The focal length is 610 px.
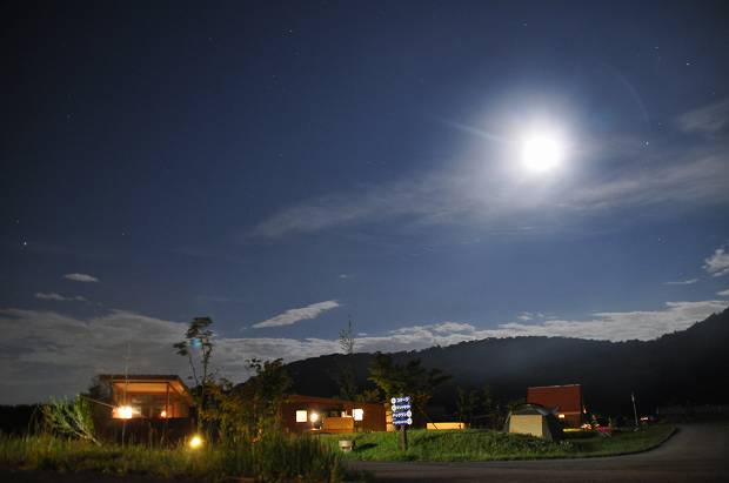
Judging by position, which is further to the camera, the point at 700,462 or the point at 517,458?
the point at 517,458

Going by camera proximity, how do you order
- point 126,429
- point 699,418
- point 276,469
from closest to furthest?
point 276,469 < point 126,429 < point 699,418

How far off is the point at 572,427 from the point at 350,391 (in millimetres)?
21452

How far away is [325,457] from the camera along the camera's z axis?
1001 cm

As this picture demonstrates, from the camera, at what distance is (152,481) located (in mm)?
9344

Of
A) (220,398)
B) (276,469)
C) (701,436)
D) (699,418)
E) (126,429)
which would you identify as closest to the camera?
(276,469)

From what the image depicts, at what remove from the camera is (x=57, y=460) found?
10516 millimetres

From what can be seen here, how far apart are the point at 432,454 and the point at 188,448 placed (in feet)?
53.7

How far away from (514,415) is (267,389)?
19.0m

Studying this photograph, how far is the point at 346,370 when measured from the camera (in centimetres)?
6544

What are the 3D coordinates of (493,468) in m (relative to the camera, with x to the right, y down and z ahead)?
(3.92, 6.92, 18.48)

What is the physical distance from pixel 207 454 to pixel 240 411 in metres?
2.37

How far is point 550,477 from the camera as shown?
14438mm

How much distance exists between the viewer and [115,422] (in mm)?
25969

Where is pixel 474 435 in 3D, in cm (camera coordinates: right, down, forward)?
(520, 917, 2867)

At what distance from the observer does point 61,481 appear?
30.7 ft

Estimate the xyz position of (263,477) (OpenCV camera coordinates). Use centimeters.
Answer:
(-153, 361, 926)

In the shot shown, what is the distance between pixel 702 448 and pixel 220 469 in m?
26.2

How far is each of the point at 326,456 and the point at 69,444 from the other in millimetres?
5582

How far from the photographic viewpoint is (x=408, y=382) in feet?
105

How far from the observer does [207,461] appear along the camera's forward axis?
32.7ft

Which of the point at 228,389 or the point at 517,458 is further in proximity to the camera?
the point at 517,458

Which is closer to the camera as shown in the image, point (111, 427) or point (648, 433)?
point (111, 427)
